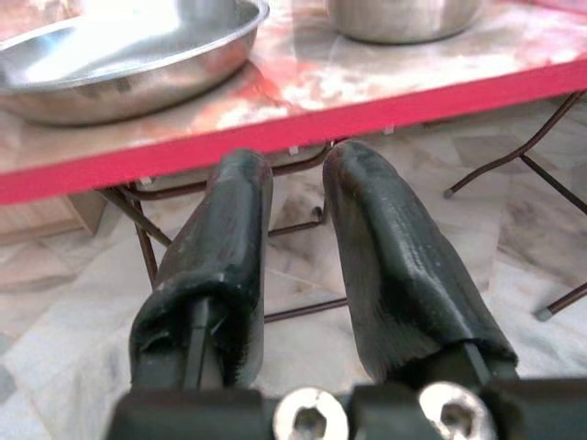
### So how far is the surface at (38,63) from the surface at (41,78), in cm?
1.5 cm

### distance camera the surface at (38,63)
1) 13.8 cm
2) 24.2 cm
2

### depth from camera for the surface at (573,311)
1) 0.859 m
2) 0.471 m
1

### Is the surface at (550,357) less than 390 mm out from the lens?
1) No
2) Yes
1

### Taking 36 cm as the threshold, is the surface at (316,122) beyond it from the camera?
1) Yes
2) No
2

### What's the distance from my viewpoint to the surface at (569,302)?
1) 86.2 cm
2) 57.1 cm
1

